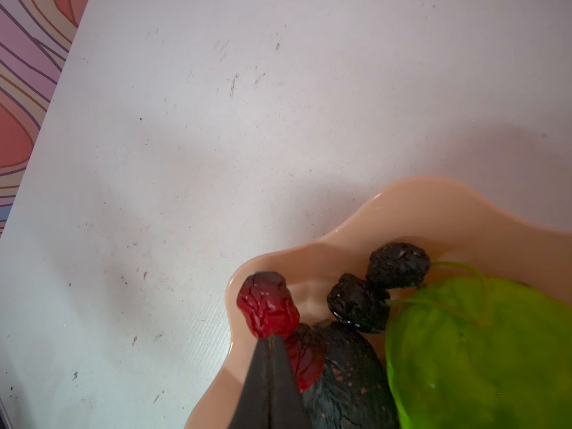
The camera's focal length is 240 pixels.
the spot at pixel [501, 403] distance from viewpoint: 8 centimeters
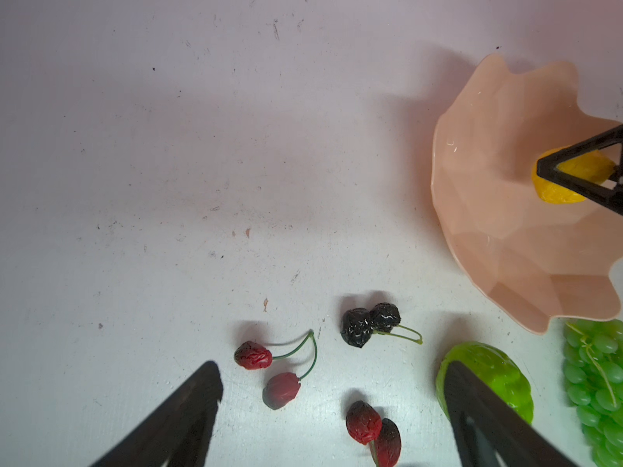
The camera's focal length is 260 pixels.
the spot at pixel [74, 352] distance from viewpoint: 22 centimeters
